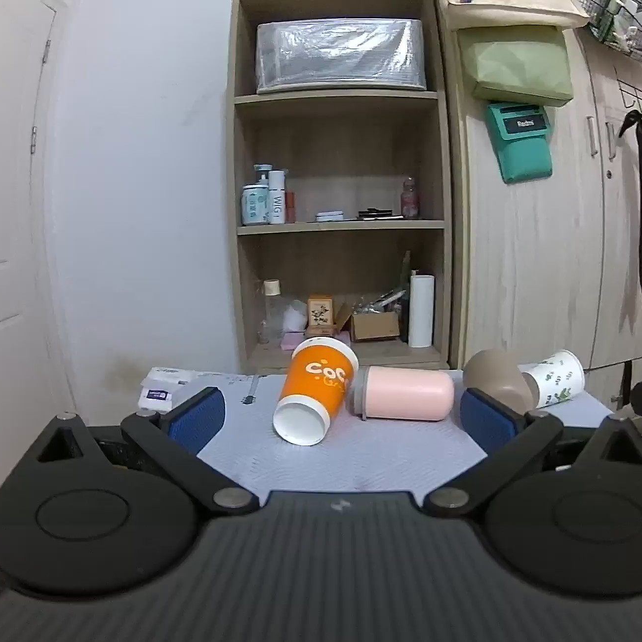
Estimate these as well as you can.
Operator: Do you think the pink tumbler is narrow enough for the gripper fingers if they open to 32 mm? (yes/no)
Robot: No
Operator: Considering only width, is the orange paper cup narrow enough to pass between fingers opened to 200 mm? (yes/no)
Robot: Yes
